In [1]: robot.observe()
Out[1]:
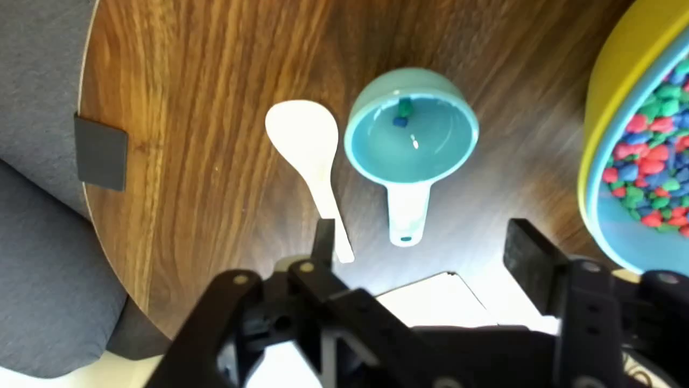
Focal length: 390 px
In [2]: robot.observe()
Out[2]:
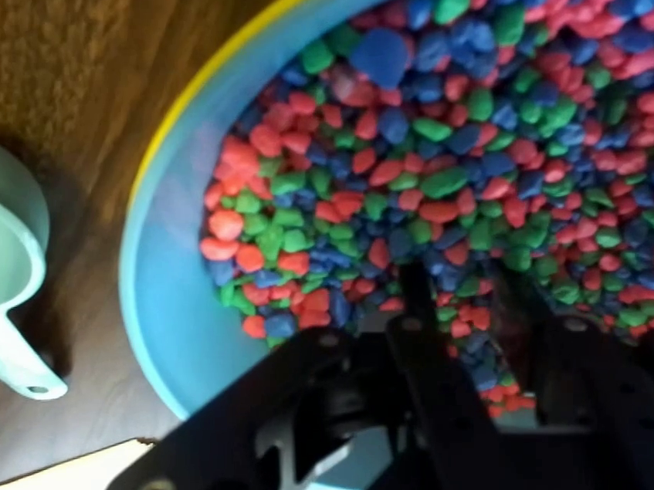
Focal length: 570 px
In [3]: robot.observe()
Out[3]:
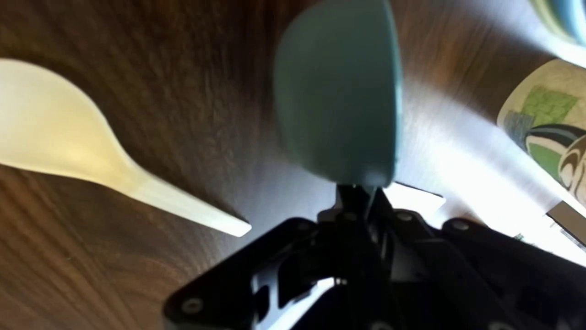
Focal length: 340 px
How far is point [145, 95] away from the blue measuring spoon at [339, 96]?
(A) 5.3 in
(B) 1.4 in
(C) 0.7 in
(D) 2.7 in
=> (D) 2.7 in
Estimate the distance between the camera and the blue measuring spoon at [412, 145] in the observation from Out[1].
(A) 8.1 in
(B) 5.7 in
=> (A) 8.1 in
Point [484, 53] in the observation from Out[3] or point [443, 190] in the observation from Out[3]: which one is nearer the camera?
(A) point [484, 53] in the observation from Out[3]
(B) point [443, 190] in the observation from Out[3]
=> (A) point [484, 53] in the observation from Out[3]
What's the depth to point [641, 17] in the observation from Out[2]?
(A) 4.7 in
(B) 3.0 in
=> (A) 4.7 in
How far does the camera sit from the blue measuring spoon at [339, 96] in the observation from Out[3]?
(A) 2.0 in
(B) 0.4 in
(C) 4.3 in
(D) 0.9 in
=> (C) 4.3 in
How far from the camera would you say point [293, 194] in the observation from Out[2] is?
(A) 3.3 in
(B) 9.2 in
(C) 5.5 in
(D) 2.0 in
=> (C) 5.5 in
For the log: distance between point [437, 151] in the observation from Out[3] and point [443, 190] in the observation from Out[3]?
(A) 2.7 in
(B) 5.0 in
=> (A) 2.7 in
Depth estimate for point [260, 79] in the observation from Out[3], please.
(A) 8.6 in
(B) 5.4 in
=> (B) 5.4 in
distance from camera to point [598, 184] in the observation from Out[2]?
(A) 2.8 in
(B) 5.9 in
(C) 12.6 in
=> (B) 5.9 in
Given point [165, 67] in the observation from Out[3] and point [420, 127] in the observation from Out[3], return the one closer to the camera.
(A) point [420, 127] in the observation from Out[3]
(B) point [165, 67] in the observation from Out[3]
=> (B) point [165, 67] in the observation from Out[3]
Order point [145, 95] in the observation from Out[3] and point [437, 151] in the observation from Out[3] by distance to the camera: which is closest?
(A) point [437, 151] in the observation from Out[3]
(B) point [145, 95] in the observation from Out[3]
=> (B) point [145, 95] in the observation from Out[3]
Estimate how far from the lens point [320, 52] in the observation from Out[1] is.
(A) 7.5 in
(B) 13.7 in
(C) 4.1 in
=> (A) 7.5 in
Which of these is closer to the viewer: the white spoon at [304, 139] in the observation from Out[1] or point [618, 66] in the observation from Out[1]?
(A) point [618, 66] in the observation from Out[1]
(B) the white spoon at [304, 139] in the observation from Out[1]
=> (A) point [618, 66] in the observation from Out[1]
